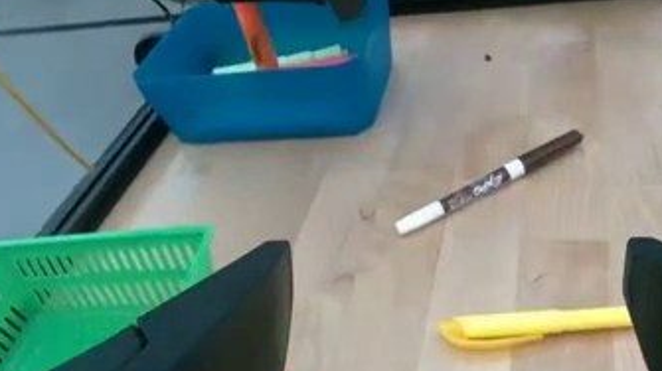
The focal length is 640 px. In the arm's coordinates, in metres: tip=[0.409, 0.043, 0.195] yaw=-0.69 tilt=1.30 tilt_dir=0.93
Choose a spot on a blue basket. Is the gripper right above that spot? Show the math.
Blue basket: pixel (273, 95)
Where the gripper would land: below the image
Offset right in the image ≈ -0.121 m
Offset up in the image ≈ 0.311 m
Image right, in the arm's axes = (cos(yaw), sin(yaw)) = (cos(-0.69), sin(-0.69)) = (0.771, -0.637)
Image up, in the arm's axes = (-sin(yaw), cos(yaw)) = (0.637, 0.771)
Move = offset right × image right + offset up × image up = -0.121 × (0.771, -0.637) + 0.311 × (0.637, 0.771) = (0.105, 0.317) m
Goal = tip + move = (0.409, 0.043) + (0.105, 0.317) = (0.514, 0.360) m
Distance to move = √(0.105² + 0.317²) = 0.334 m
Lined up (within 0.02 m)? 0.334 ≥ 0.02, so no
